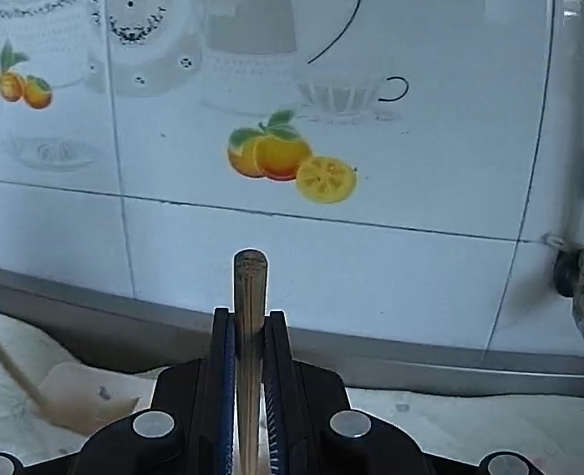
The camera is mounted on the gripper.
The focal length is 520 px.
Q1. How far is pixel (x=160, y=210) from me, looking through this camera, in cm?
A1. 42.8 centimetres

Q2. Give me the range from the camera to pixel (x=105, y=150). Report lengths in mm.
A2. 411 millimetres

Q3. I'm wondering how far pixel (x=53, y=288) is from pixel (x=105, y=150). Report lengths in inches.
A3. 6.9 inches

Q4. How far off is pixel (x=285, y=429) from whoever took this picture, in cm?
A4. 8.3 centimetres

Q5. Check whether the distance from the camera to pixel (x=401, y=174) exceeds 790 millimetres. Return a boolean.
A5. false

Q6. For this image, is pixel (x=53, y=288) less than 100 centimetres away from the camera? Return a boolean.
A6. true

